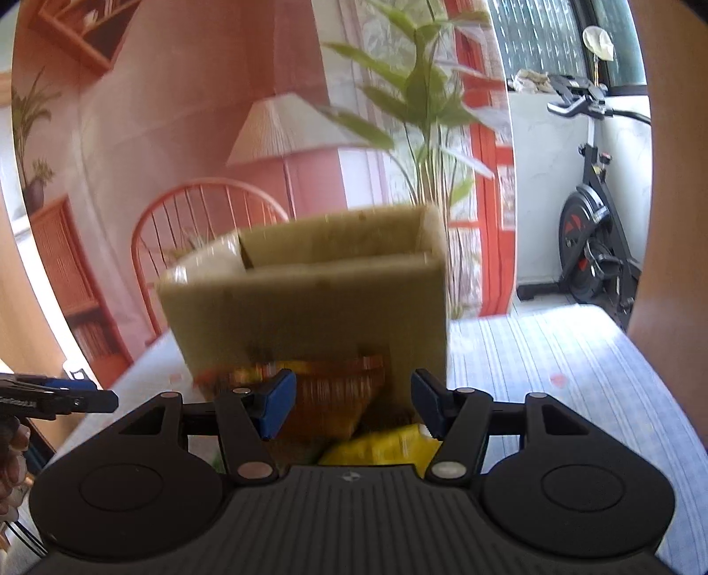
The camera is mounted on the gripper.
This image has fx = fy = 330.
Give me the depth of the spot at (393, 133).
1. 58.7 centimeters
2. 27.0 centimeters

1.

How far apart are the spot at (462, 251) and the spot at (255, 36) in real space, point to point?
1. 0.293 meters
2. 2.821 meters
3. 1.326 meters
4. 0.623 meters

4.

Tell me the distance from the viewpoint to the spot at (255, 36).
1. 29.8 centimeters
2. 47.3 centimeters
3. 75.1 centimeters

2.

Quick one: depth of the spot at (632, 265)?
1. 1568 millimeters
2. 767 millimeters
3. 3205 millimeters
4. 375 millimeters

2.

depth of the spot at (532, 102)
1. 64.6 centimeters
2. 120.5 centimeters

2.

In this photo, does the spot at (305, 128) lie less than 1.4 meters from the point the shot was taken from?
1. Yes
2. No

1.

